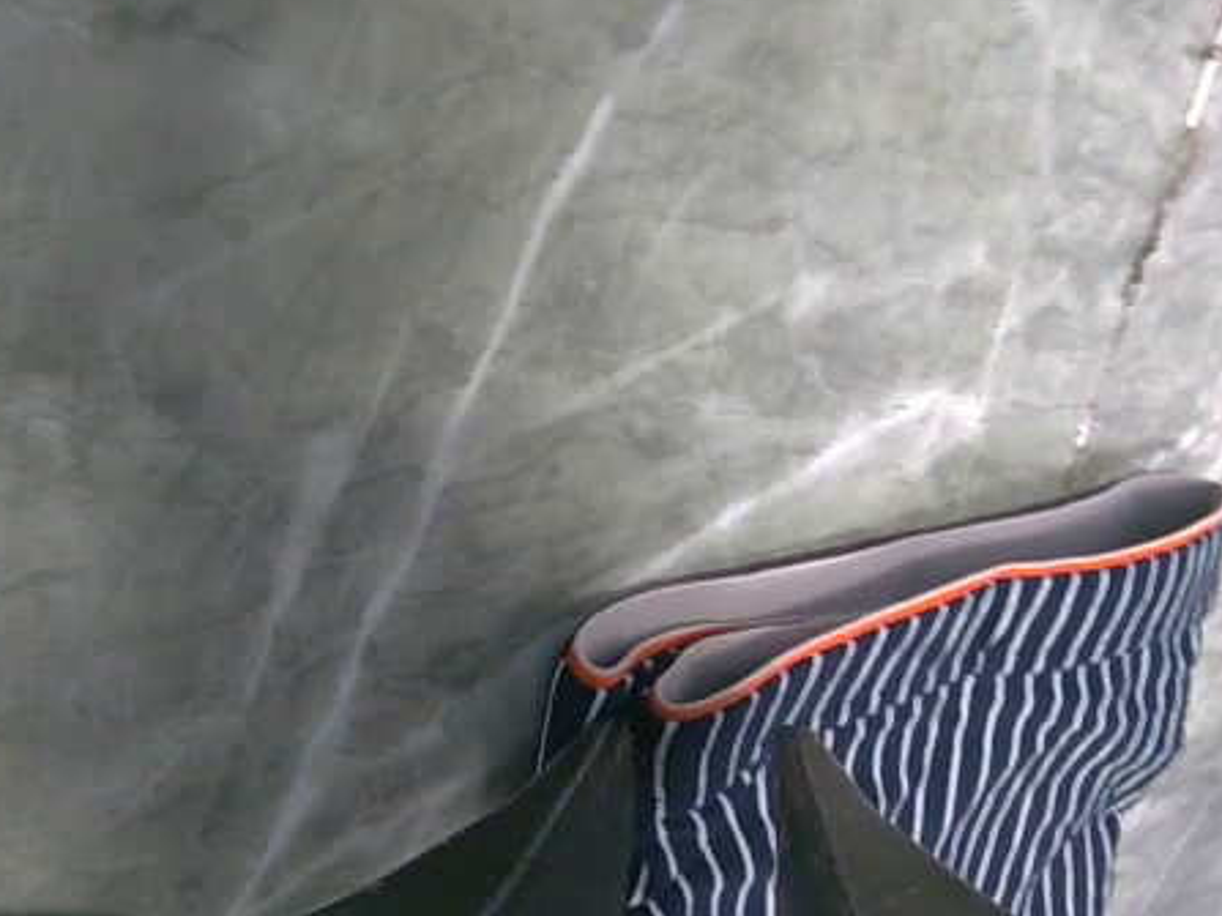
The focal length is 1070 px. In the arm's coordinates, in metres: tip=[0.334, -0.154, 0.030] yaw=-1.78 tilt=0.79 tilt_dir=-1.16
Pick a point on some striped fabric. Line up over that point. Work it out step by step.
Striped fabric: at (1001, 706)
Going straight down, the gripper lands at: (634, 697)
Offset right in the picture: about 0.086 m
Offset up in the picture: about -0.032 m
Picture right, in the arm's axes = (cos(yaw), sin(yaw)) = (cos(-1.78), sin(-1.78)) = (-0.208, -0.978)
Picture up, in the arm's axes = (-sin(yaw), cos(yaw)) = (0.978, -0.208)
Move = offset right * picture right + offset up * picture up = 0.086 * (-0.208, -0.978) + (-0.032) * (0.978, -0.208) = (-0.049, -0.077) m
New position = tip + move = (0.334, -0.154) + (-0.049, -0.077) = (0.285, -0.231) m
Distance to move = sqrt((-0.049)^2 + (-0.077)^2) = 0.091 m
Already lined up (within 0.02 m)? 0.091 >= 0.02, so no
